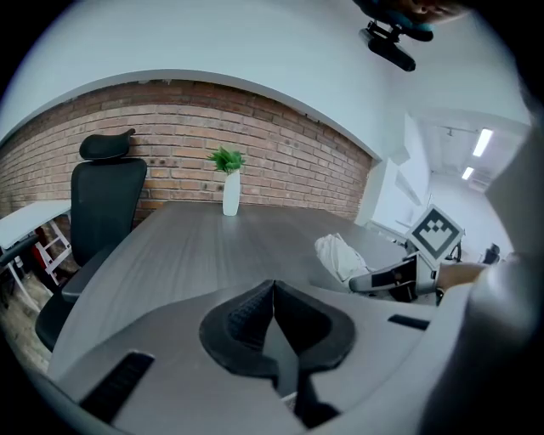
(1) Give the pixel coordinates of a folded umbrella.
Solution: There isn't a folded umbrella in this view.
